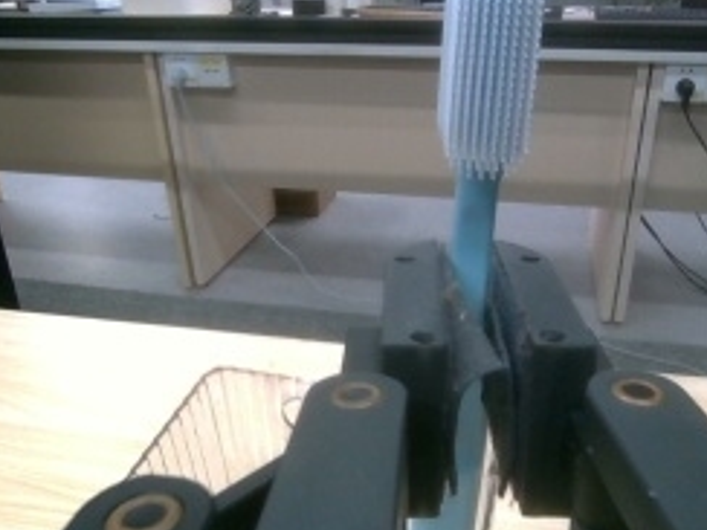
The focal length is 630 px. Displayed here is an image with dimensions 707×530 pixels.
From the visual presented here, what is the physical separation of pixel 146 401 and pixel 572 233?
6.006 ft

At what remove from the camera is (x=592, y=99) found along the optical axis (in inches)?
51.87

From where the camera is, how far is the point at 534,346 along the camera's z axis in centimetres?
7.4

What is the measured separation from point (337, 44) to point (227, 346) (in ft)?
2.270

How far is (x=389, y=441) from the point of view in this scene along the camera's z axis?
2.49 inches

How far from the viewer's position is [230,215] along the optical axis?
1.918 meters

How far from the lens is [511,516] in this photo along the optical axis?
0.308 meters

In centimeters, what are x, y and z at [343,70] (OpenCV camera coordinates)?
(-2.1, -44.7, 144.4)

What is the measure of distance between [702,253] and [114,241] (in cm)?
186.9

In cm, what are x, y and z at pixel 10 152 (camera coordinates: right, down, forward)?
(-94.9, -31.5, 181.3)

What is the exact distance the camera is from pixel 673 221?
195.2cm

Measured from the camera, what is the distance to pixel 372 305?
1.700m

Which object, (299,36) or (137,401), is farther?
(299,36)

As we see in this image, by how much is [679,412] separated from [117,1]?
70.85 inches

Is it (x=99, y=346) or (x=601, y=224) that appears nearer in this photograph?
(x=99, y=346)

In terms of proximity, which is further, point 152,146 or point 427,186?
point 152,146

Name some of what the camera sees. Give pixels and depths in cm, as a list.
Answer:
- toothbrush [488,65]: 8.2 cm

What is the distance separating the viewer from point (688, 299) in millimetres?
1598
